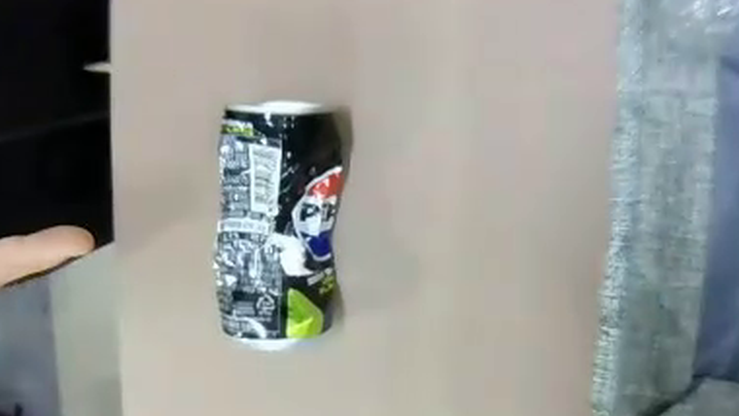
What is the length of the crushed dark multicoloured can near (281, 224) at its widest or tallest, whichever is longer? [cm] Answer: 10.6 centimeters
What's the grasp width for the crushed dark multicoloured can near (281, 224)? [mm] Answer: 55 millimeters
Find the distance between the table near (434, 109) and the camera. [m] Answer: 0.300 meters
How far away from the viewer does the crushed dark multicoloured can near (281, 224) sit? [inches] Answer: 12.2 inches
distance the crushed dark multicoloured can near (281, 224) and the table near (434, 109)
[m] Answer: 0.085 meters
